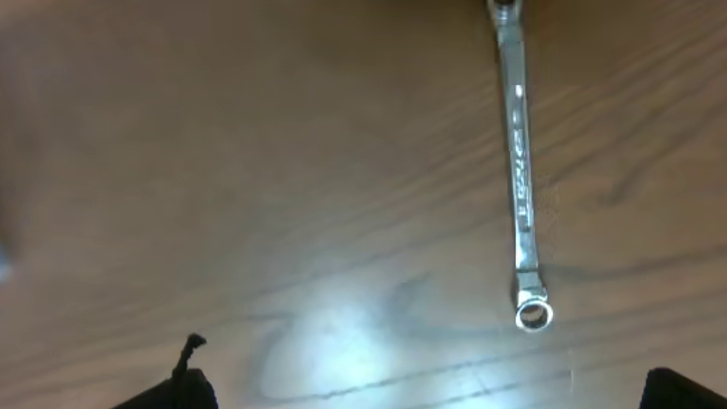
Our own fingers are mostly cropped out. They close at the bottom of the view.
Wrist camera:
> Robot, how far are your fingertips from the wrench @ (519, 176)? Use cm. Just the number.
14.5
